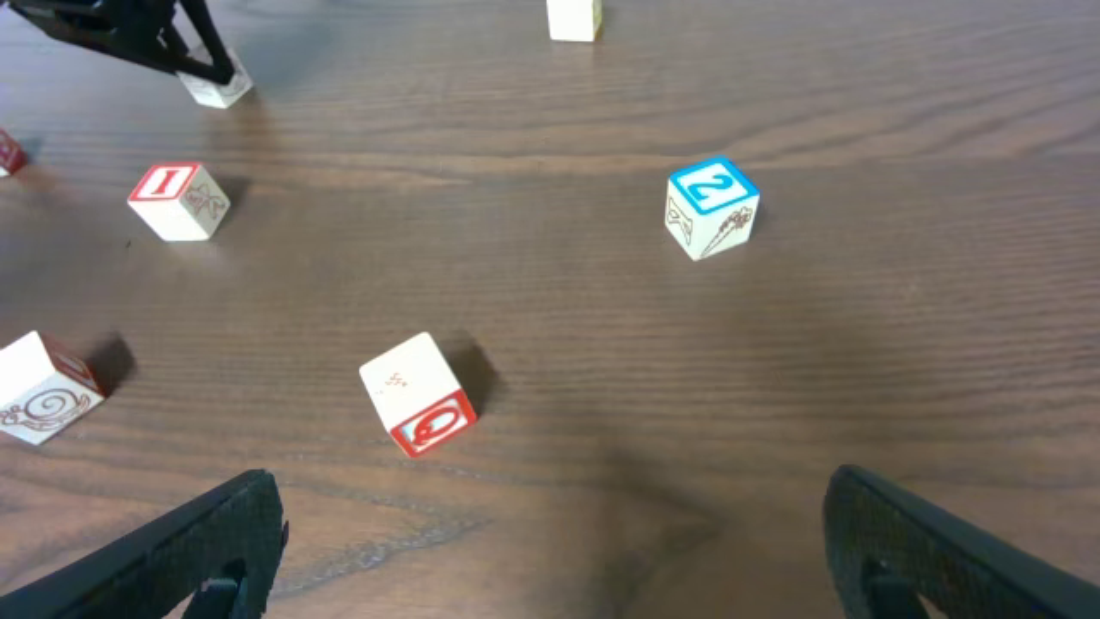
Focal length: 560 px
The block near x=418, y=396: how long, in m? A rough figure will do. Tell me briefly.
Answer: Somewhere around 0.04 meters.
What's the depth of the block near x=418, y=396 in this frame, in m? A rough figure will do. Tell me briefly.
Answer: 0.20 meters or so.
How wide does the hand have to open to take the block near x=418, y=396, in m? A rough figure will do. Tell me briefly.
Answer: Approximately 0.03 meters.
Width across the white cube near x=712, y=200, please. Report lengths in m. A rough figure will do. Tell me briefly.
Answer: About 0.04 meters, judging by the image.
